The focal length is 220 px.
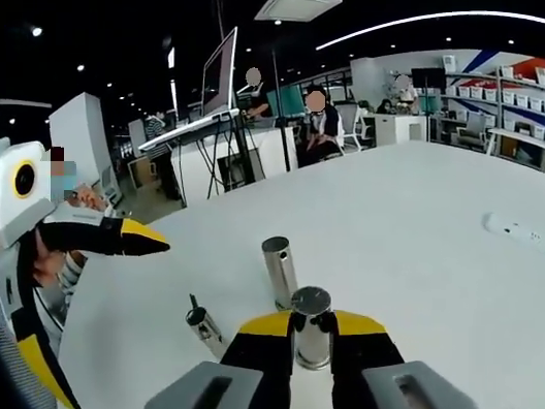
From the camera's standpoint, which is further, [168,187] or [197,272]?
[168,187]

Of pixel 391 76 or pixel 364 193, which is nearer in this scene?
pixel 364 193

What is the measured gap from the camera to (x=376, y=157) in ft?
1.86

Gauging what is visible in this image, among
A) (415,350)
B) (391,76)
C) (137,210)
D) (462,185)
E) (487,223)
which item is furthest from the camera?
(391,76)

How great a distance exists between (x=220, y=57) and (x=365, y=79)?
5.34 meters

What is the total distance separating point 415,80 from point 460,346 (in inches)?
153.79

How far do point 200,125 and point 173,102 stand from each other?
176.11 inches

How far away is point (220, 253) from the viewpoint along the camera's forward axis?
26.5 centimetres

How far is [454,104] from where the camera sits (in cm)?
301.6

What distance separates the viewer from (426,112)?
2.69 m

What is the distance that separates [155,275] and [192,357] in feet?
0.47

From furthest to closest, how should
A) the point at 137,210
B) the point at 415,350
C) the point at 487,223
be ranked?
the point at 137,210
the point at 487,223
the point at 415,350

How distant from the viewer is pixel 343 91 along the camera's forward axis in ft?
15.76

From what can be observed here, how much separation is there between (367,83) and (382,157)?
5238 millimetres

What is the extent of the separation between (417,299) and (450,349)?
57mm

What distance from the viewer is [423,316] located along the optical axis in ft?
0.40

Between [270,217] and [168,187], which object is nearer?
[270,217]

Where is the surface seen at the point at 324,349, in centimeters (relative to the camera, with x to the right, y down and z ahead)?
(2.9, 8.9, 11.0)

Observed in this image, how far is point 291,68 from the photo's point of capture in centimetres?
160.3

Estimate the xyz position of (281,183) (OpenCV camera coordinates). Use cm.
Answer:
(1.9, -4.6, 47.4)

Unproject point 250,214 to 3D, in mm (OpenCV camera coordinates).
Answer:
(-36, 16, 355)

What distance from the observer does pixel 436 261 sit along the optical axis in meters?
0.17

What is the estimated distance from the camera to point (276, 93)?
61.90 inches
